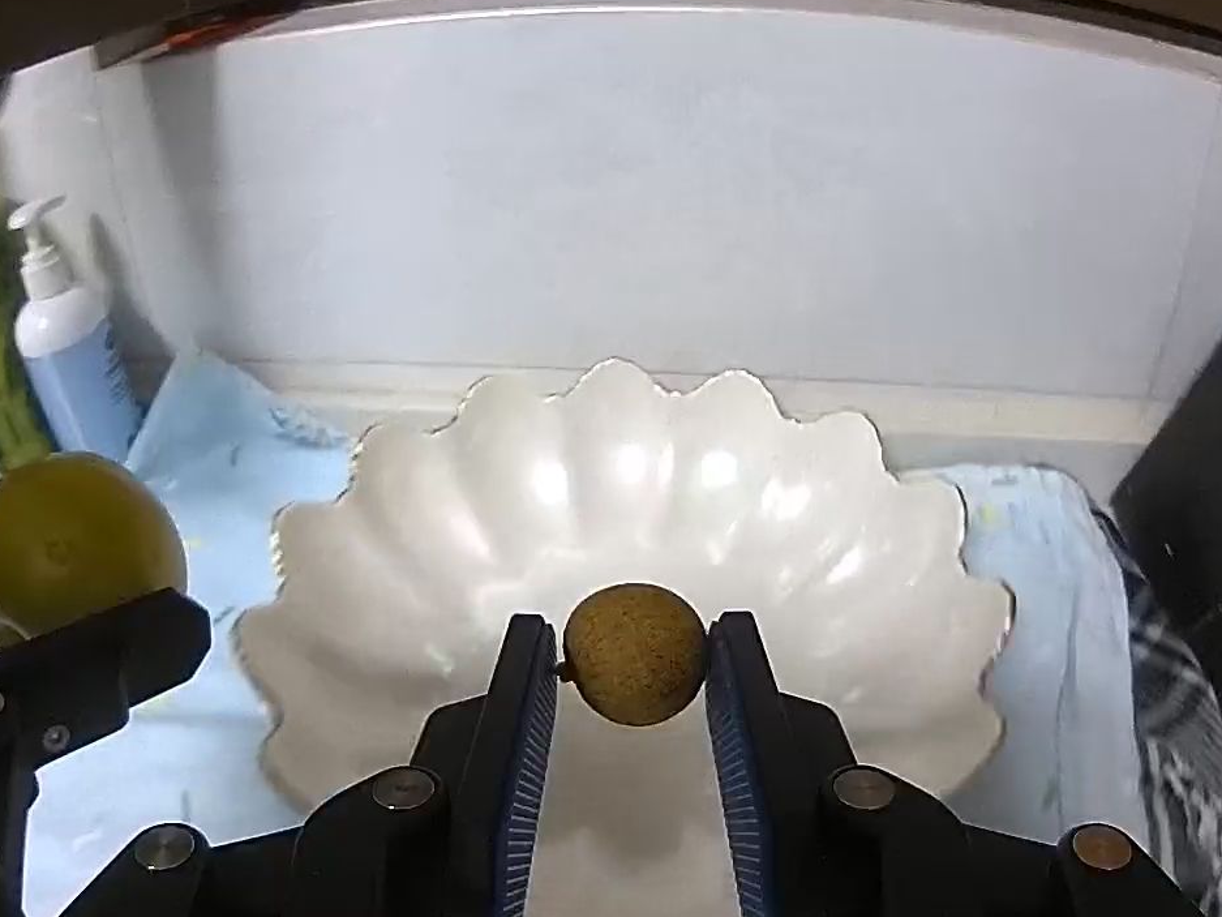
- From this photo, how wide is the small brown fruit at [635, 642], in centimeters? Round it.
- approx. 2 cm
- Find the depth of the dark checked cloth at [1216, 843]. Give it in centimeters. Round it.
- approx. 23 cm
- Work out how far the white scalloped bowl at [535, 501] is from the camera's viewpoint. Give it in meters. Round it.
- approx. 0.39 m
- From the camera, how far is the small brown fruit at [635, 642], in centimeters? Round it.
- approx. 11 cm
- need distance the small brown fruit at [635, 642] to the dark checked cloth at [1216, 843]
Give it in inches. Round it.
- approx. 12 in
